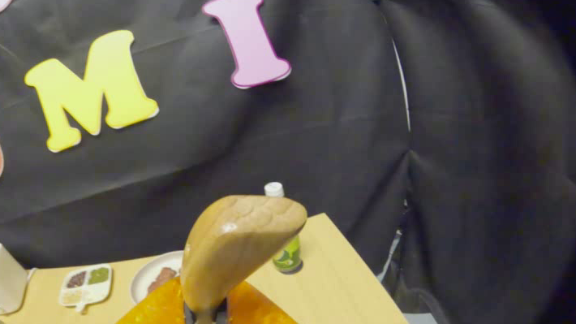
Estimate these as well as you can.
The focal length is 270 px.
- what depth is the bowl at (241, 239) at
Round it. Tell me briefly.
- Maybe 8 centimetres.
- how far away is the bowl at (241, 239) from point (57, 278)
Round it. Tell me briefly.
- 80 centimetres or so.
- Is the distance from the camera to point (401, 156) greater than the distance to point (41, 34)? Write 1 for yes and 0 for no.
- 1
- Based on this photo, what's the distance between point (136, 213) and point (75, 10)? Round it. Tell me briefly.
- 74 centimetres
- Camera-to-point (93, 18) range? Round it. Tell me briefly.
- Roughly 48 centimetres from the viewpoint.
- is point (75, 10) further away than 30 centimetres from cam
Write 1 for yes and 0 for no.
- 1
